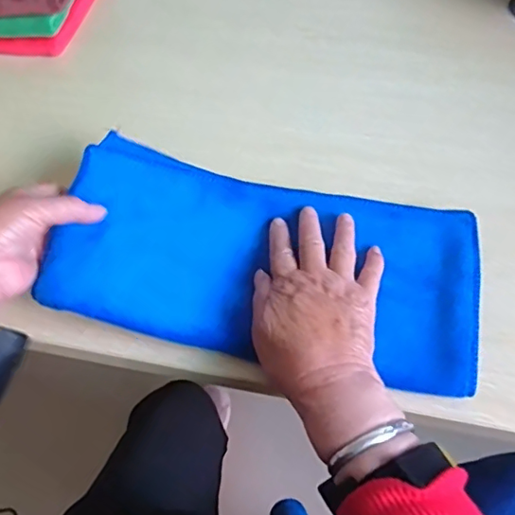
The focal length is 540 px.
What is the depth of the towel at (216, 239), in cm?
43.8
